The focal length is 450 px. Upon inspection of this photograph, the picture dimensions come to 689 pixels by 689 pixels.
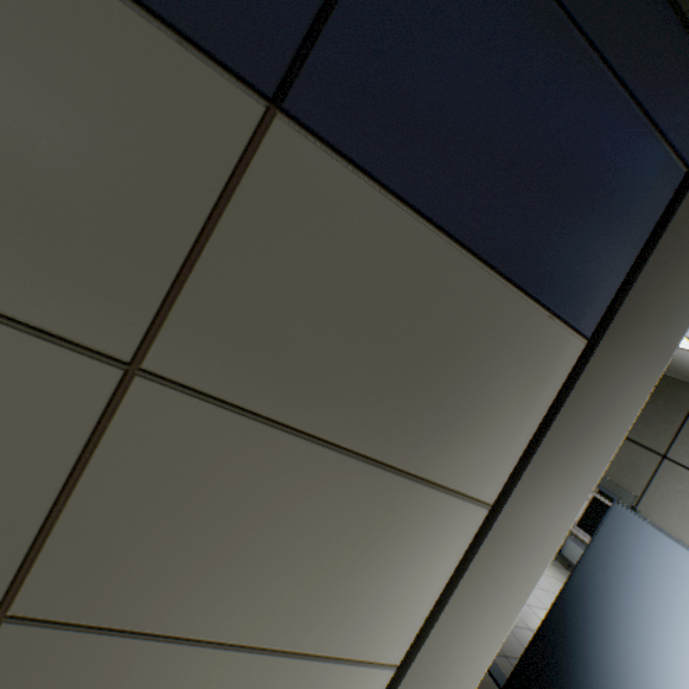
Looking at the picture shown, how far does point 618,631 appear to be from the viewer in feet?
11.3

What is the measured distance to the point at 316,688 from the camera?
3.67ft

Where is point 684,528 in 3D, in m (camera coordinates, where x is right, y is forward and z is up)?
(2.70, 3.48, -1.46)

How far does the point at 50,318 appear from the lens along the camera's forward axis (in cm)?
71

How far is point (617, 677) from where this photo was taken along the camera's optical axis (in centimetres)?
332

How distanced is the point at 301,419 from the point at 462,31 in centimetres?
80

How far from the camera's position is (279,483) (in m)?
0.93

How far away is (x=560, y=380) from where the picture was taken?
44.7 inches

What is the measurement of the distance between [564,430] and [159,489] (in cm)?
97

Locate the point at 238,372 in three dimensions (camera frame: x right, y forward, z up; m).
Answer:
(-0.20, 0.84, -0.05)

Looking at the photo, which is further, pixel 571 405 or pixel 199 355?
pixel 571 405

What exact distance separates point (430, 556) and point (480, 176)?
918 millimetres

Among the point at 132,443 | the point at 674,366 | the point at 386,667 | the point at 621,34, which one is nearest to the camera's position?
the point at 132,443

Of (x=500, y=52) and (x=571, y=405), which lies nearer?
(x=500, y=52)

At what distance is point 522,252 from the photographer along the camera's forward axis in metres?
0.99

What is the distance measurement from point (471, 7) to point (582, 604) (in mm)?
4452

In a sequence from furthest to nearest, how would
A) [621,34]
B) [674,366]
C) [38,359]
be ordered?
[674,366]
[621,34]
[38,359]

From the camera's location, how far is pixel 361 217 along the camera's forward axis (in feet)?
2.76

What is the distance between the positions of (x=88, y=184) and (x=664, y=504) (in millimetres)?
4548

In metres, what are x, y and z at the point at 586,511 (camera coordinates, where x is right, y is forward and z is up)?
(5.04, 9.15, -3.46)

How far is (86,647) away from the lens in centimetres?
88

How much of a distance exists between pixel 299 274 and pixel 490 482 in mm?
739
